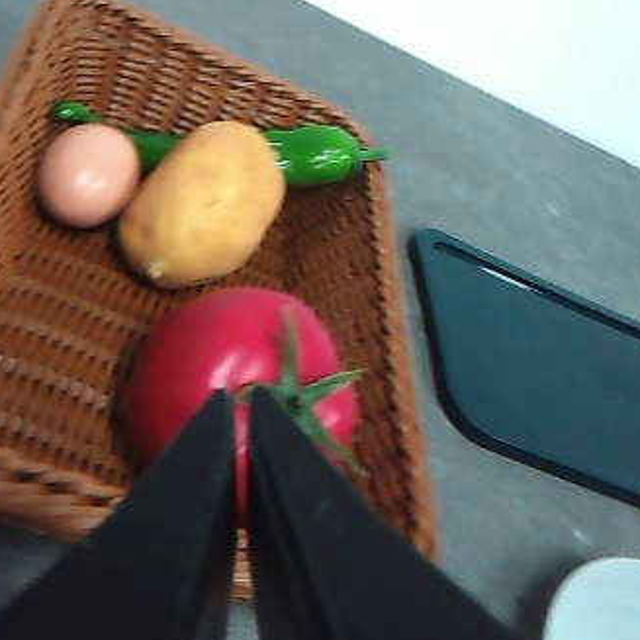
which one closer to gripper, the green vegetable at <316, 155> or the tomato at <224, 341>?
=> tomato
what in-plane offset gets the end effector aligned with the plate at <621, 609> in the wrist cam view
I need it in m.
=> right: 0.173 and down: 0.249
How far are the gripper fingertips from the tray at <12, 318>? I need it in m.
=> 0.245
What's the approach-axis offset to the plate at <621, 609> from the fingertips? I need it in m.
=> 0.214
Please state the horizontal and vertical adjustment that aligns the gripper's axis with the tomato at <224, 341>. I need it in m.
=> left: 0.007 and down: 0.079
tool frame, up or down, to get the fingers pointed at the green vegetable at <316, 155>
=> down
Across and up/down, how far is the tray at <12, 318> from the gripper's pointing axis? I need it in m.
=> left: 0.091 and down: 0.095
